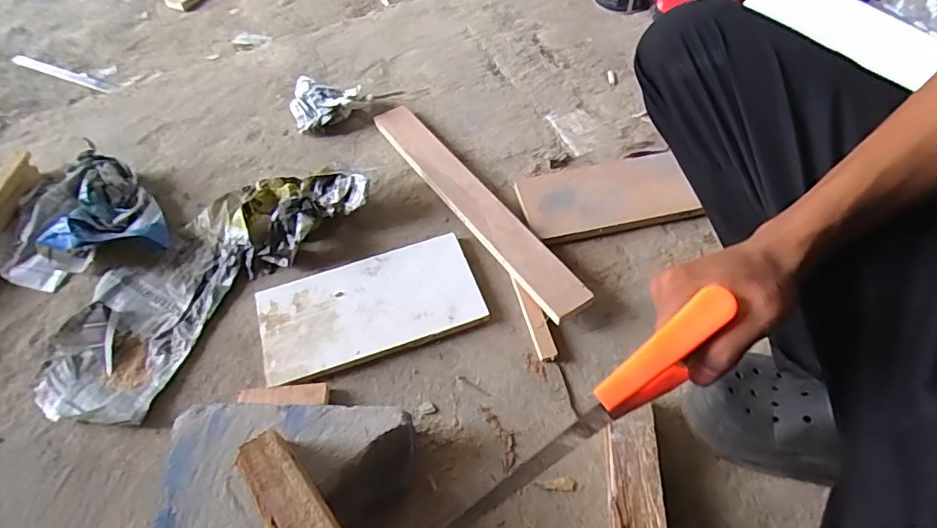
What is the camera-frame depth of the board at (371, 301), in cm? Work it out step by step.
Opposite edges: (261, 343), (474, 276)
Actual size parallel to the image plane ≈ 27.9 cm
Apparent size = √((474 − 261)² + (343 − 276)²) = 223 px
Focal length ≈ 520 px
Distance from the camera = focal length × actual size / apparent size = 520 × 27.9 / 223 = 65.1 cm
